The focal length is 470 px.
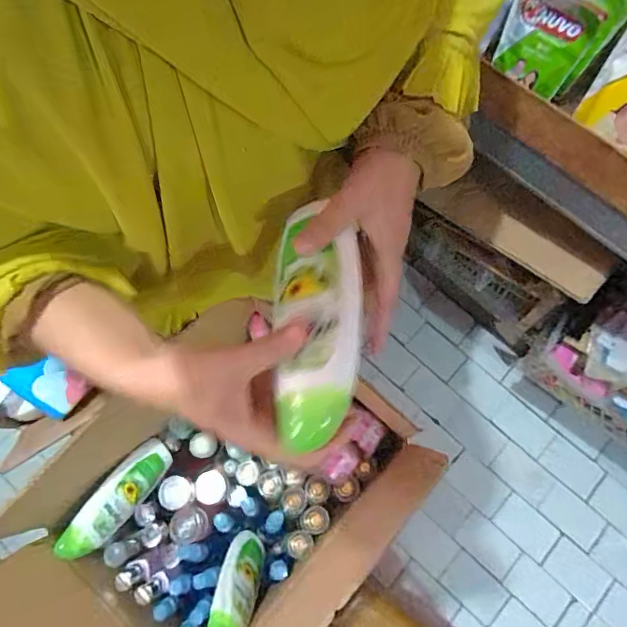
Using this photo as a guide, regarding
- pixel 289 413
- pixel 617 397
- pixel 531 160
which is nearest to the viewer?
pixel 289 413

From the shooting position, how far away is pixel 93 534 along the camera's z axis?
591mm

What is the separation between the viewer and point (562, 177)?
0.593m

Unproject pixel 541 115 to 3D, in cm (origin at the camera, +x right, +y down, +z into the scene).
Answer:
(27.4, -23.7, 56.3)

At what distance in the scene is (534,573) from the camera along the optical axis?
1134 mm

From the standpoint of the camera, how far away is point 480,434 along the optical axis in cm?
123.2

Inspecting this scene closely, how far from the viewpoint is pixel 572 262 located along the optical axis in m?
0.710

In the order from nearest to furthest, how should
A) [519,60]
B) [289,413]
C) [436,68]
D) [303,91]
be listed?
[303,91] → [289,413] → [436,68] → [519,60]

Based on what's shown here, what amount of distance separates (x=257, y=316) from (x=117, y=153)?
0.399m

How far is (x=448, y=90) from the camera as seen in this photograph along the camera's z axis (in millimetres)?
329

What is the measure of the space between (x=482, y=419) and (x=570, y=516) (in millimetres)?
307

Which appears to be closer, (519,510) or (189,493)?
(189,493)

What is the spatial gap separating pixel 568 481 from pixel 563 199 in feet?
2.889

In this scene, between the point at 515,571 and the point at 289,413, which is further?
the point at 515,571

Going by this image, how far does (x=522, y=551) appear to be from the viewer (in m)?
1.152

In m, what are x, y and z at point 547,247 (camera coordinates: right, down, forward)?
(0.363, -0.103, 0.728)

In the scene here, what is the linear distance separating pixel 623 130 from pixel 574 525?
1.028 metres

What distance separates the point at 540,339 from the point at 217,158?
0.881 metres

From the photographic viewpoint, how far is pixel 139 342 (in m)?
0.317

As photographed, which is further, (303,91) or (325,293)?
(325,293)

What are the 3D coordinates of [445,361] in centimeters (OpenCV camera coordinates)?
(36.5, 13.2, 129.6)

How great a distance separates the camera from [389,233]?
329 mm
